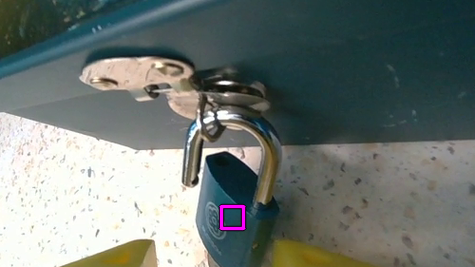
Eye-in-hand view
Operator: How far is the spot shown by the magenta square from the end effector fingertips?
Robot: 14 millimeters
